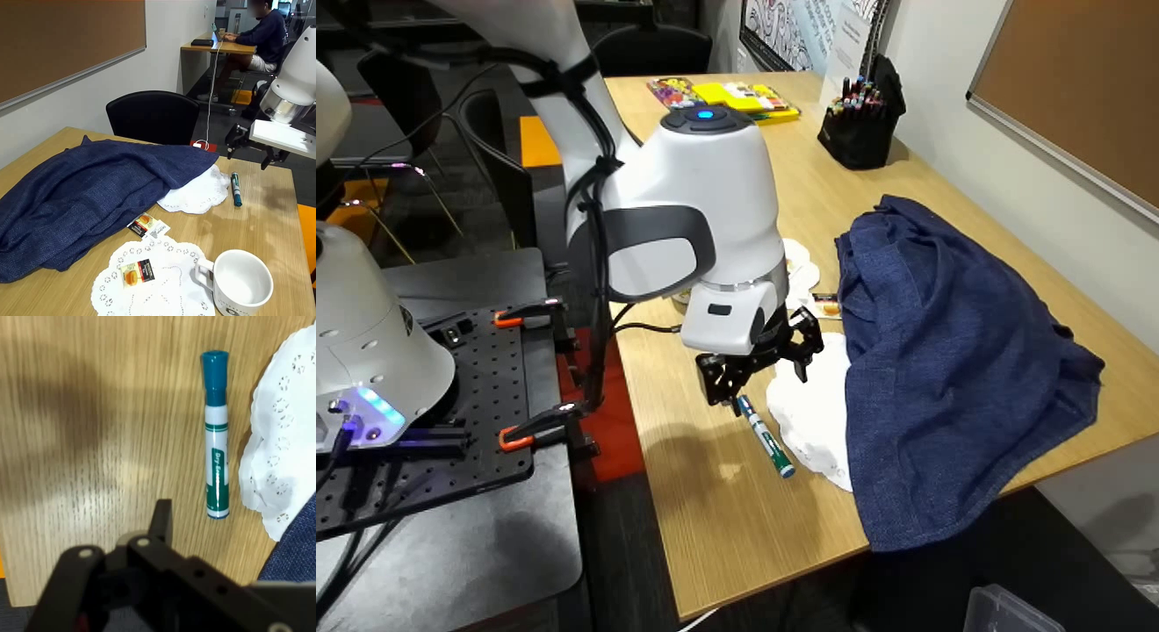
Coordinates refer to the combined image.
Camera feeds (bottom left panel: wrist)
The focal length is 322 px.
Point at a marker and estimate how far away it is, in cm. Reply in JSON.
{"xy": [216, 447], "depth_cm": 23.1}
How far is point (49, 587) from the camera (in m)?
0.09
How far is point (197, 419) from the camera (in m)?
0.23
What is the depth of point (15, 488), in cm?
22.9
